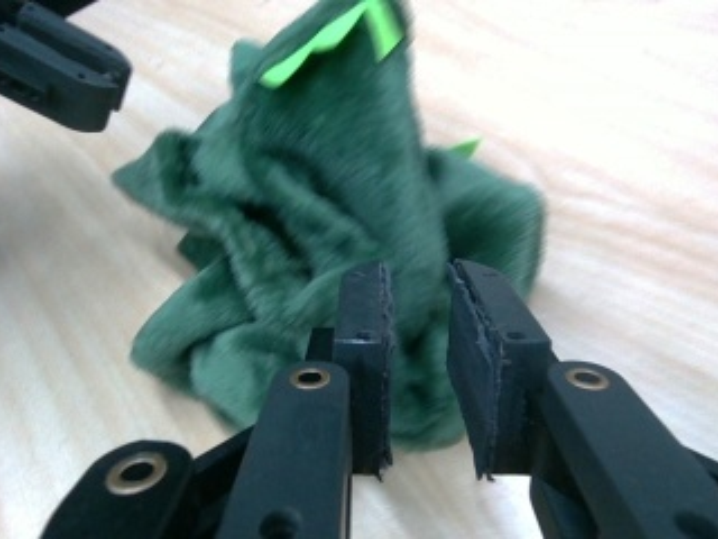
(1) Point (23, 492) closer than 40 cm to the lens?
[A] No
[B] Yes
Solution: [B] Yes
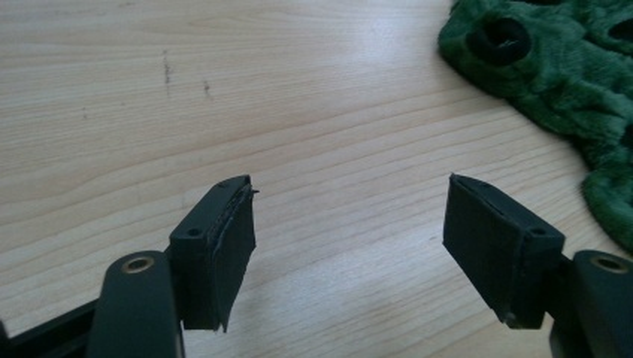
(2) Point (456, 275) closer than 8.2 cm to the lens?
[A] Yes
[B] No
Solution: [B] No
